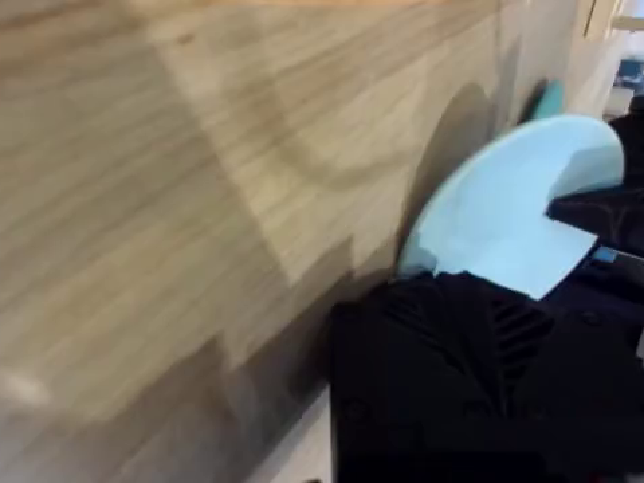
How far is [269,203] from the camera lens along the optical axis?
0.109 m

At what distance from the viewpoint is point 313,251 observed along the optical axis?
13.3cm

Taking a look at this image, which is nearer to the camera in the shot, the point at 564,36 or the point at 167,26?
the point at 167,26

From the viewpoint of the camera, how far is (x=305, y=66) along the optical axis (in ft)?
0.343

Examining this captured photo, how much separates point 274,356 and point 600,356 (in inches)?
3.72

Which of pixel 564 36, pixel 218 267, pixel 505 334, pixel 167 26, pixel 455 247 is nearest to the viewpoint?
pixel 167 26

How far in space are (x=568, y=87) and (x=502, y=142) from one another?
31.8 cm

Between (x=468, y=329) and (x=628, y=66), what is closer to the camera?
(x=468, y=329)

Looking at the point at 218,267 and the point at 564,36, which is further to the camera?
the point at 564,36

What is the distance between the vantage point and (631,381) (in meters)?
0.135

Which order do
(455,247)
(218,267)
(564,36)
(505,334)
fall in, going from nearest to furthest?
1. (218,267)
2. (505,334)
3. (455,247)
4. (564,36)

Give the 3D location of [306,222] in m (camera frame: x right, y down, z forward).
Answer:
(-0.004, -0.005, 0.125)

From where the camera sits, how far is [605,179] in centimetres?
22.4

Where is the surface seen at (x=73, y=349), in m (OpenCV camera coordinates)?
(-0.039, 0.017, 0.077)

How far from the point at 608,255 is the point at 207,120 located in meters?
2.641

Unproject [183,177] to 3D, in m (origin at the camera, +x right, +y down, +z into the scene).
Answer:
(-0.024, -0.011, 0.085)

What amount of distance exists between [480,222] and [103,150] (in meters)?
0.154

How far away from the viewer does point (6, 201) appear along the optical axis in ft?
0.201

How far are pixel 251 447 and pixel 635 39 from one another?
2.585 meters

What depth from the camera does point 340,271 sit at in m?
0.148

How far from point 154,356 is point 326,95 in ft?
0.225

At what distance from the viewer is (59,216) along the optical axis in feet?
0.223

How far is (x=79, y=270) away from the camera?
7.3 centimetres
